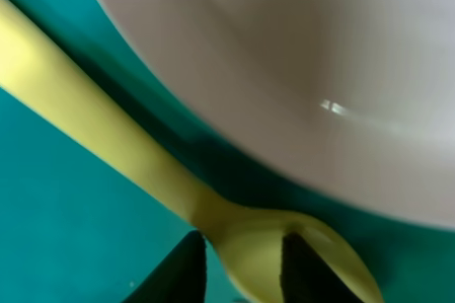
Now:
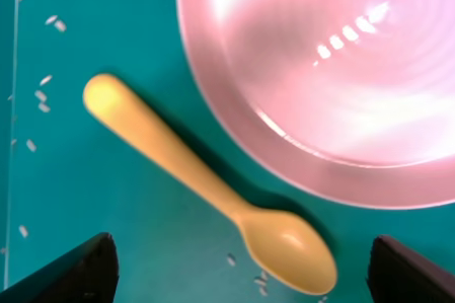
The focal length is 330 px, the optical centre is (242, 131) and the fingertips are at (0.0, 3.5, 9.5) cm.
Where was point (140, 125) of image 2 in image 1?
[12, 50]
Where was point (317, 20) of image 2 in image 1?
out of view
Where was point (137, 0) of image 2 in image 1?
out of view
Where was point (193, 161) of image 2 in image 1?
[114, 120]
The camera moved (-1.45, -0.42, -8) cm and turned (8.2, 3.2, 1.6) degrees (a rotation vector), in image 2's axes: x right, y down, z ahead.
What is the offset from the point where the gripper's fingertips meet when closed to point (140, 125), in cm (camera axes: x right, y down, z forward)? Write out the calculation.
Same point in image 1: (12, 50)
Lens distortion: small
With the camera's turn undone = (12, 50) rotated by (-8.2, -3.2, -1.6) degrees = (-12, 103)
Disparity in x = -12 − 140 = -152 px
Pixels from centre = -12 − 242 = -254 px
Depth = (focal length × move right − pixels from centre × move ahead) ÷ disparity = (330 × (-1.45) − (-254) × (-8)) ÷ (-152) = (-478.5 − 2032) ÷ (-152) = -2510.5 ÷ (-152) = 16.5 cm
Right of the camera = (x − centre x) × depth ÷ focal length = (140 − 242) × 16.5 ÷ 330 = -5.1 cm
Down from the camera = (y − centre y) × depth ÷ focal length = (125 − 131) × 16.5 ÷ 330 = -0.3 cm
Offset = (right, down, depth) − fingertips = (-5.1, -0.3, 16.5) − (0.0, 3.5, 9.5) = (-5.1, -3.8, 7.0) cm
Would closing now pinch that exact spot? no
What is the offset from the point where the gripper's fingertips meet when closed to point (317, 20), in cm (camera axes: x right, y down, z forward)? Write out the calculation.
Same point in image 1: out of view, so can't triangulate
Estimated depth ≈ 14.9 cm
Right of the camera = (x − centre x) × depth ÷ focal length = (317 − 242) × 14.9 ÷ 330 = 3.4 cm
Down from the camera = (y − centre y) × depth ÷ focal length = (20 − 131) × 14.9 ÷ 330 = -5.0 cm
Offset = (right, down, depth) − fingertips = (3.4, -5.0, 14.9) − (0.0, 3.5, 9.5) = (3.4, -8.5, 5.4) cm
Would closing now pinch that exact spot? no
